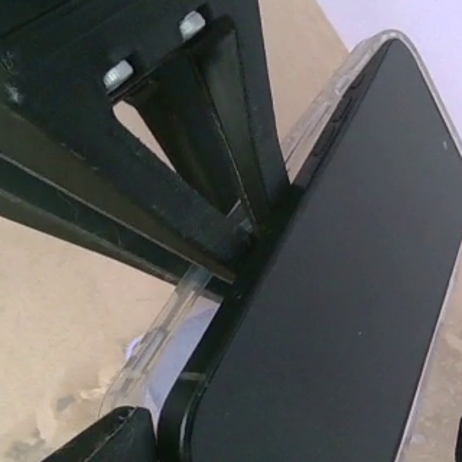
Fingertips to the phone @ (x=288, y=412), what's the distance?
roughly 0.019m
